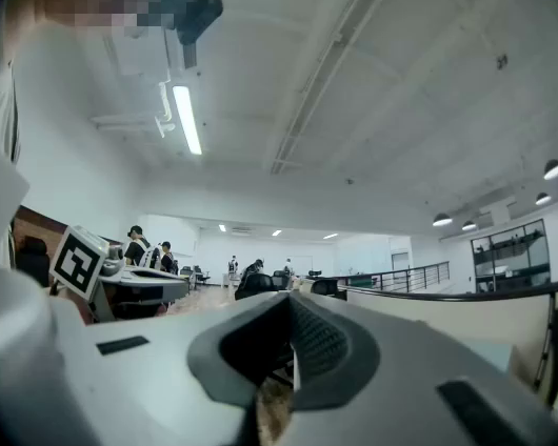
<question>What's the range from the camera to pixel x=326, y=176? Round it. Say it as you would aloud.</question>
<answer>Three hundred eighty-five centimetres.</answer>
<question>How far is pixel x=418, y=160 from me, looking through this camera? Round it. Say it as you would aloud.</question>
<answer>Two hundred seventy-five centimetres.</answer>
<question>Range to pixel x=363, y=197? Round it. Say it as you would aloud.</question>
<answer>Three hundred ninety-four centimetres.</answer>
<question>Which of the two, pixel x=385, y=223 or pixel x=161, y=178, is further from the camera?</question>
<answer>Pixel x=385, y=223.</answer>
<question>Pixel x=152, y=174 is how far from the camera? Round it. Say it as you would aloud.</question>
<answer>Three hundred eleven centimetres.</answer>
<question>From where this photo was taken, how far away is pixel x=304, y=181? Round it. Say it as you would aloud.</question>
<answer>Three hundred seventy centimetres.</answer>
